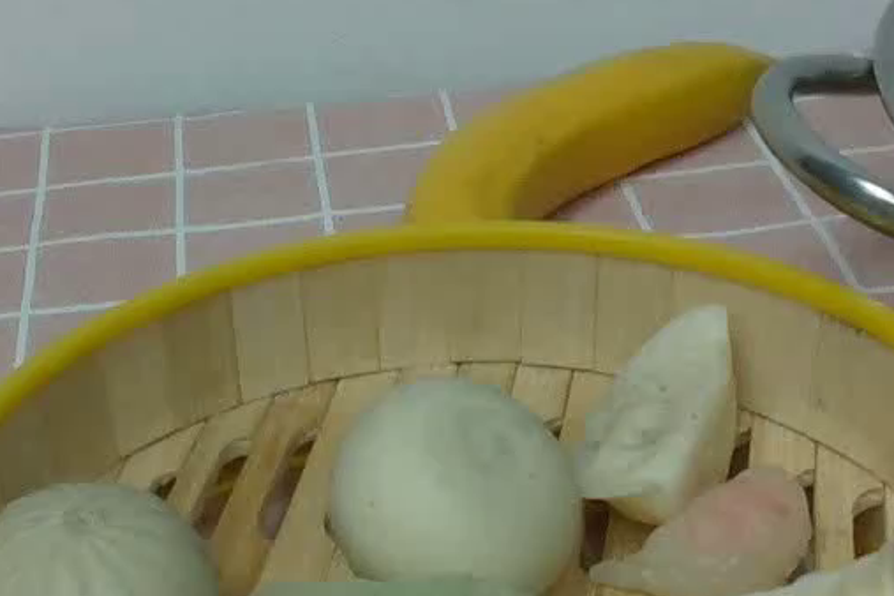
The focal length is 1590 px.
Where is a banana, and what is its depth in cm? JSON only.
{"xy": [632, 110], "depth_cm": 48.5}
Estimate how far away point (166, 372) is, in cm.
37.5
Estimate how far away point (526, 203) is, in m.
0.462
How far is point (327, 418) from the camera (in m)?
0.388
